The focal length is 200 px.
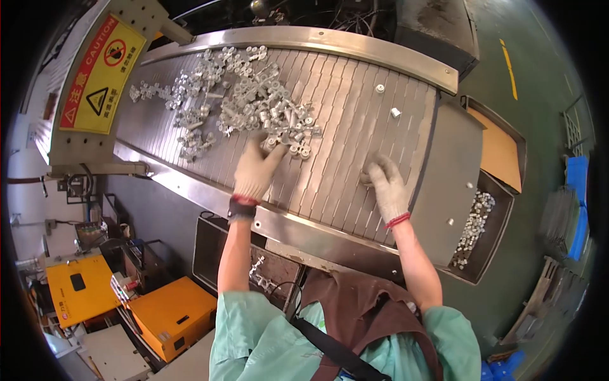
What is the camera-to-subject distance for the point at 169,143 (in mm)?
658

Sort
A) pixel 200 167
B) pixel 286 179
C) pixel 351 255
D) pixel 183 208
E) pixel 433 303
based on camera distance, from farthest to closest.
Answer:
pixel 183 208 → pixel 200 167 → pixel 286 179 → pixel 351 255 → pixel 433 303

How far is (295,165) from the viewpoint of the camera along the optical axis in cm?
54.1

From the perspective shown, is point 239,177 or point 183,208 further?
point 183,208

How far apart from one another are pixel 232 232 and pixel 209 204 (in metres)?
0.270

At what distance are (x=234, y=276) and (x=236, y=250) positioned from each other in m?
0.054

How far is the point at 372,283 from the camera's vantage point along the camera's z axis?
32.7 cm

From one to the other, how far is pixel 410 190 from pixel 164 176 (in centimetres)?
88.7

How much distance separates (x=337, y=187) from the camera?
51.4 cm

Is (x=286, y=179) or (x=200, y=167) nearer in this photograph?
(x=286, y=179)

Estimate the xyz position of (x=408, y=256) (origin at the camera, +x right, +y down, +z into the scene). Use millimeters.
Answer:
(226, 140, 372)

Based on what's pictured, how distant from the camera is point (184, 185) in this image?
61.7 cm

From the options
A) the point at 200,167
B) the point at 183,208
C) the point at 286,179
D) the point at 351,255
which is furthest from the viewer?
the point at 183,208

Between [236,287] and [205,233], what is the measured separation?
1.744 ft

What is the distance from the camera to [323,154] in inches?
20.44

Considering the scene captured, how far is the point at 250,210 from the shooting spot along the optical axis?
1.300ft

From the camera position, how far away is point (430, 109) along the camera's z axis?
0.435m

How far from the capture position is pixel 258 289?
87.6cm

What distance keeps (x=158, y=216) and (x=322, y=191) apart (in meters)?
2.590

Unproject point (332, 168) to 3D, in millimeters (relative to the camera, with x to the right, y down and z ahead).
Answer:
(70, -68, 514)

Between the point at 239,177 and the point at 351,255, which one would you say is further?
the point at 351,255

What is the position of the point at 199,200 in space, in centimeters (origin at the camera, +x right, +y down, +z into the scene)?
(-36.6, 2.4, 59.7)

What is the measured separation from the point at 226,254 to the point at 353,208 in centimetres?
33.6
